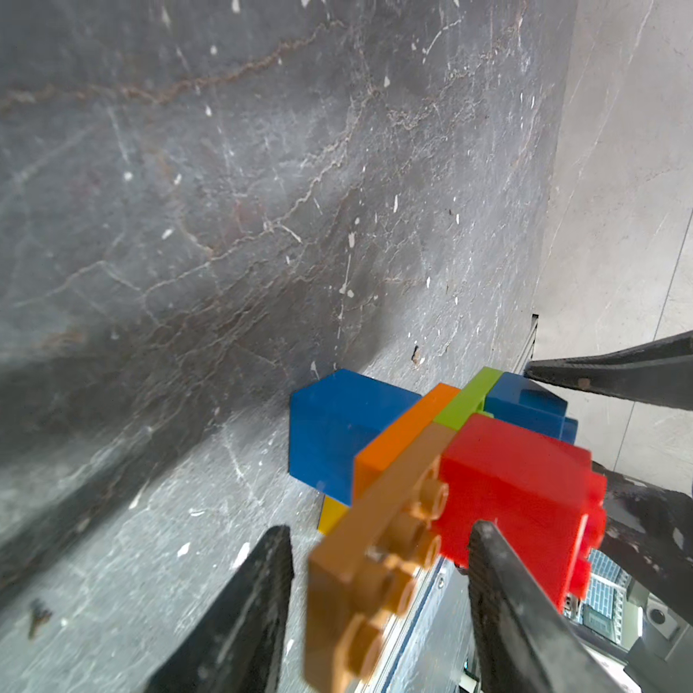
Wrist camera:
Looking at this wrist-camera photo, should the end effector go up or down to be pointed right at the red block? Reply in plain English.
Should be up.
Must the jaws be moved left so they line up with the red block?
no
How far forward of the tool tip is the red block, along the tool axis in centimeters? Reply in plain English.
About 0.9 centimeters along the axis.
